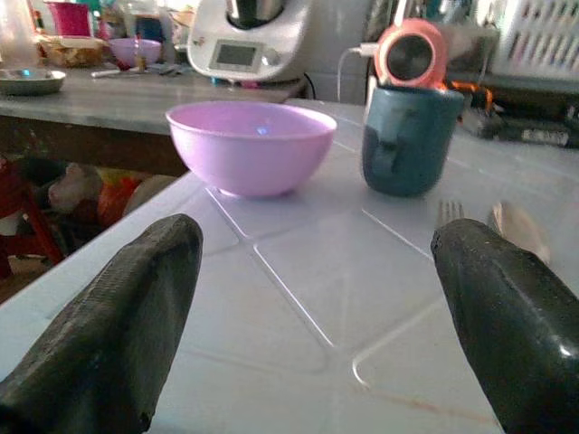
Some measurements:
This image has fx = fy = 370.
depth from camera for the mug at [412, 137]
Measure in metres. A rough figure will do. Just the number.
0.30
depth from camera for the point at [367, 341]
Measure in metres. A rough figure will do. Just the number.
0.18
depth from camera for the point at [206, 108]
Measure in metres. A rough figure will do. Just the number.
0.34
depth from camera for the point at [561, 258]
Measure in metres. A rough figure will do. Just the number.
0.26
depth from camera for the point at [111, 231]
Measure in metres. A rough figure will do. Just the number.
0.24
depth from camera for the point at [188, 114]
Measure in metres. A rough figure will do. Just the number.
0.32
